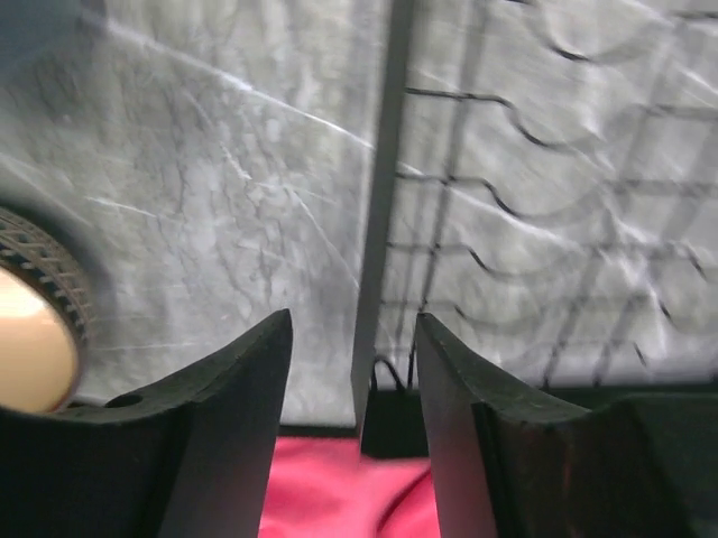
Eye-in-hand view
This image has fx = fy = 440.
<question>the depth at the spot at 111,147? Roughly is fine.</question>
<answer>Close to 192 mm.</answer>
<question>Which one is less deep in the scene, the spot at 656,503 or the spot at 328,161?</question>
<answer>the spot at 656,503</answer>
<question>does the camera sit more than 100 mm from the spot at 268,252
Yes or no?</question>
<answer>Yes.</answer>
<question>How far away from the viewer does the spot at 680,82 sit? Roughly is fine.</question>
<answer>205 mm or so.</answer>
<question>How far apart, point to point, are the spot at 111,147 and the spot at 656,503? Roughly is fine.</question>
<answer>Roughly 220 mm.</answer>
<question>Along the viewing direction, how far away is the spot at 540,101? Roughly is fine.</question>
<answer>Roughly 203 mm.</answer>
